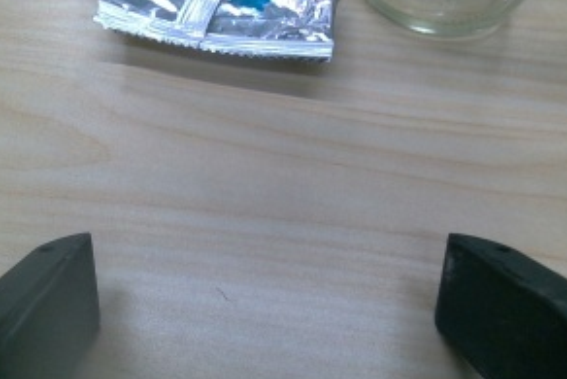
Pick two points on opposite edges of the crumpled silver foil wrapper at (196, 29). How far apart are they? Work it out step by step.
True size ≈ 7.1 cm
Edge pixels: (113, 29), (331, 29)
Size in pixels = 331 − 113 = 218 px
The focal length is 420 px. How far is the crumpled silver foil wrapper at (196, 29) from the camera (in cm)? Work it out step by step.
Depth = focal length × true size / size in pixels = 420 × 7.1 / 218 = 13.7 cm
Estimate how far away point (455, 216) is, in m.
0.118
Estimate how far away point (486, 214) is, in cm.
11.8
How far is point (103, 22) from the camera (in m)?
0.138
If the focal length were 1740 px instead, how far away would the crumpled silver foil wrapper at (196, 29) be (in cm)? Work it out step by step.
Depth = focal length × true size / size in pixels = 1740 × 7.1 / 218 = 56.7 cm
